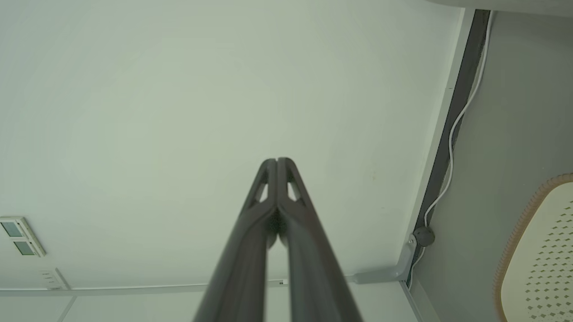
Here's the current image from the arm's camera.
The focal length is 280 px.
**Question:** Distance of the wall panel at (22, 237) from the lens, in centimetres?
**Answer:** roughly 74.9 cm

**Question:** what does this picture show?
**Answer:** a grey gripper with its fingertips together in front of a plain white wall, with a grey surface, a white cable and a cream perforated object off to the right.

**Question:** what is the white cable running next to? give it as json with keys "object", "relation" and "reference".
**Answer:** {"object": "white cable", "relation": "next to", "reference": "dark strip along the edge of the white wall"}

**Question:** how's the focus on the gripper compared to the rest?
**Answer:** gripper is a bit blurry up close

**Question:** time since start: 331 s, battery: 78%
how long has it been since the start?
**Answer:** it's been 331 s since the start.

**Question:** What's the as-the-crow-flies distance from the wall panel at (22, 237) to the surface at (514, 195), in centimetres?
**Answer:** roughly 122.3 cm

**Question:** Of the two, the surface at (547, 318) and the surface at (514, 195), which is closest to the camera?
**Answer:** the surface at (547, 318)

